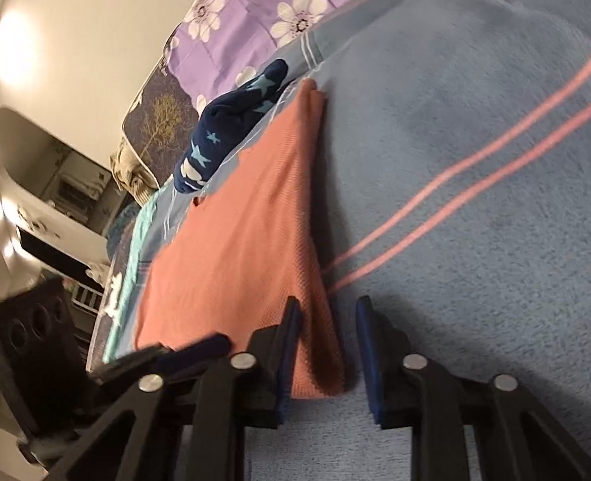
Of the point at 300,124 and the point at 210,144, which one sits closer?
the point at 300,124

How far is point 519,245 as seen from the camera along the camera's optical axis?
78 millimetres

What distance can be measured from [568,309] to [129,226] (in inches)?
52.59

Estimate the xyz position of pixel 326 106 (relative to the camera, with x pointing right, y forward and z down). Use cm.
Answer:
(2.5, 23.6, -11.1)

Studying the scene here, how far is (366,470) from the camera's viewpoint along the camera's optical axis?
0.283ft

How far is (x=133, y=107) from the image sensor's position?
1323 millimetres

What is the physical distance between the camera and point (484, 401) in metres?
0.061

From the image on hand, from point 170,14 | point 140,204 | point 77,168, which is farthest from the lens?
point 77,168

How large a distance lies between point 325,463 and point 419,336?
0.067 m

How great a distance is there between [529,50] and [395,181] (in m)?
0.093

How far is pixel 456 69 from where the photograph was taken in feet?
0.397

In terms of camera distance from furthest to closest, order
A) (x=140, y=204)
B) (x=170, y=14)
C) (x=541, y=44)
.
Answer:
(x=140, y=204) → (x=170, y=14) → (x=541, y=44)

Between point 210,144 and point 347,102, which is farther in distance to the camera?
point 210,144

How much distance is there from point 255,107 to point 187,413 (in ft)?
1.554

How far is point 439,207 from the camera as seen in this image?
11.0cm

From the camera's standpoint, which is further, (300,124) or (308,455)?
(300,124)

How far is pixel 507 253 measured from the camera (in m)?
0.081

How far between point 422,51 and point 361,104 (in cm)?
5.7

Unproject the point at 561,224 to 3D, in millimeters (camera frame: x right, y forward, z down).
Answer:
(80, 66, -4)

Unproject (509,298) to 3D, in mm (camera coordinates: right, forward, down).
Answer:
(65, 75, 19)

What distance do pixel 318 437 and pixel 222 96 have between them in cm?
48.5

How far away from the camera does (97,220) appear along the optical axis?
138.50 inches

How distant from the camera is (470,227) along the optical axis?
96 millimetres
